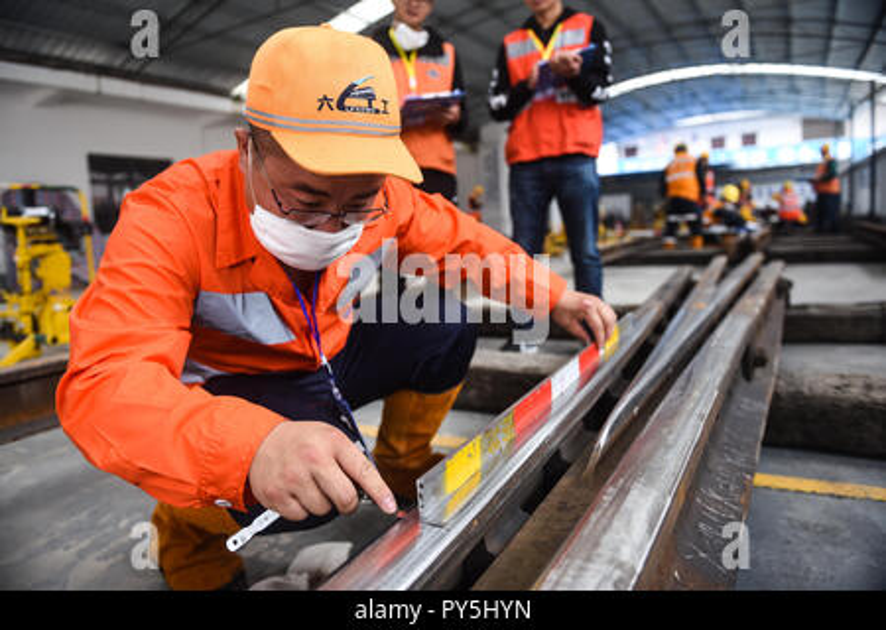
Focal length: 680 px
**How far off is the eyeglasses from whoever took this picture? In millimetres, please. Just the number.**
835

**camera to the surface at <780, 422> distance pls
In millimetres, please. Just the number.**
1386

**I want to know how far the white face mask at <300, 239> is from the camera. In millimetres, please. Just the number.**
865

